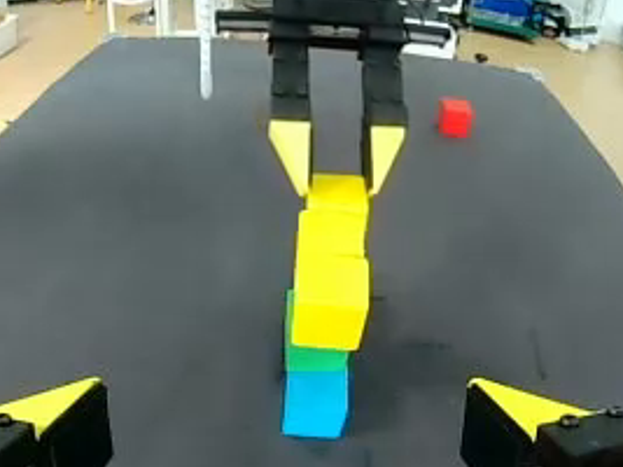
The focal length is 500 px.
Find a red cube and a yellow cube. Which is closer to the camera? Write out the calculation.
Red cube: at (458, 113), depth ≈ 49.3 cm
Yellow cube: at (332, 283), depth ≈ 20.6 cm
Comparison: 20.6 < 49.3
Closer to the camera: yellow cube
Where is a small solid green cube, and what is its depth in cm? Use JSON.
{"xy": [297, 358], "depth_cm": 23.4}
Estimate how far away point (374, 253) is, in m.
0.357
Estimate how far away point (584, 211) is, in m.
0.417
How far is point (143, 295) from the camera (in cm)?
30.8
